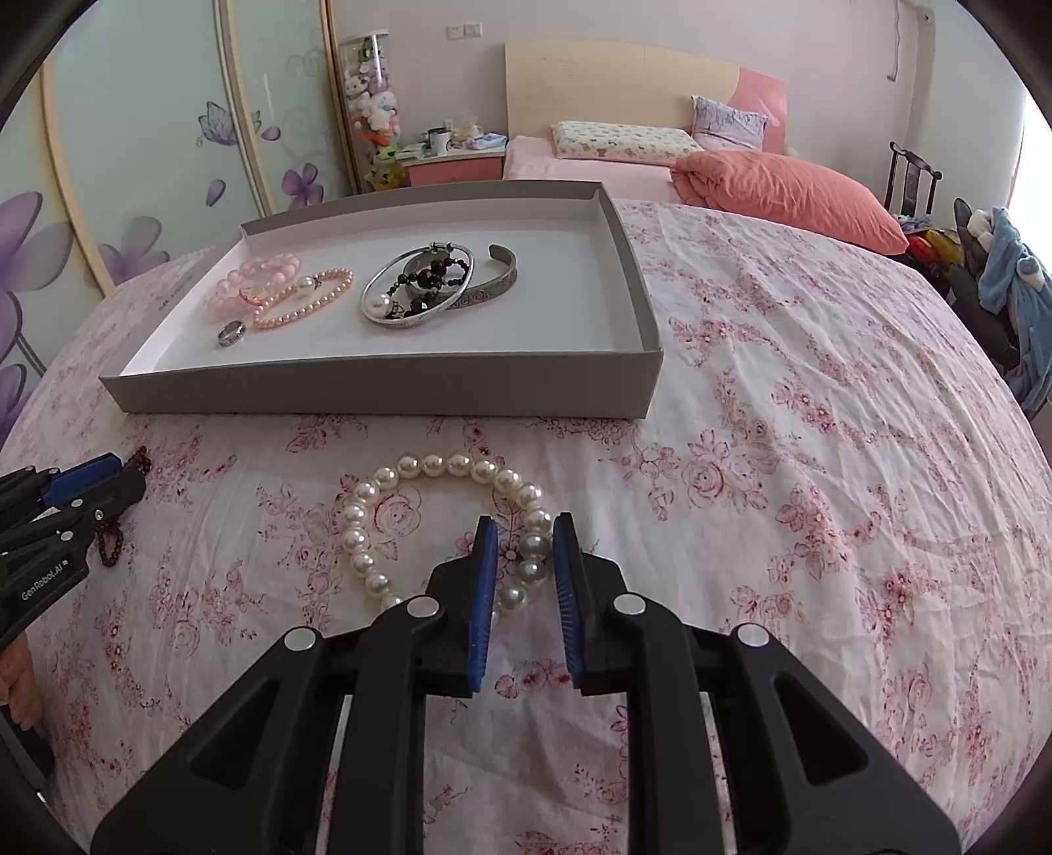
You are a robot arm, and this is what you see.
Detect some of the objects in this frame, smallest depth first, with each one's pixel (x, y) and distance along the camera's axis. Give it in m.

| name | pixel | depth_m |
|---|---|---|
| white pearl necklace | [531, 571] | 0.118 |
| gray jewelry tray | [576, 335] | 0.190 |
| silver bangle | [381, 309] | 0.196 |
| silver ring | [231, 333] | 0.206 |
| silver bangle | [493, 288] | 0.209 |
| black bead bracelet | [430, 279] | 0.209 |
| pink pearl bracelet | [344, 277] | 0.237 |
| pink bead bracelet | [280, 271] | 0.243 |
| coral pillow | [796, 193] | 0.761 |
| floral pillow | [572, 139] | 1.350 |
| floral pillow | [718, 125] | 1.392 |

